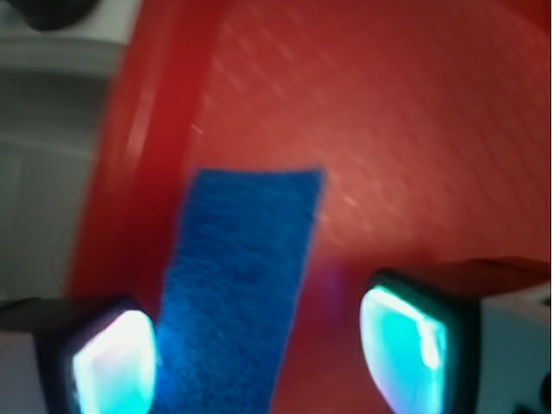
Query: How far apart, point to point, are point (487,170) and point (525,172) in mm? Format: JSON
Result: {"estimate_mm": 14}
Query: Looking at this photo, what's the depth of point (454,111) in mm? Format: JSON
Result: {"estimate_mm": 84}
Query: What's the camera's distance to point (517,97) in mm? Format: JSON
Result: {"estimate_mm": 83}
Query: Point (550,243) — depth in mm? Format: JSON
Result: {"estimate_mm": 81}
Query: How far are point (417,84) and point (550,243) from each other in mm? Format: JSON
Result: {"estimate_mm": 67}
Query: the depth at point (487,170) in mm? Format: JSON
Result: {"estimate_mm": 83}
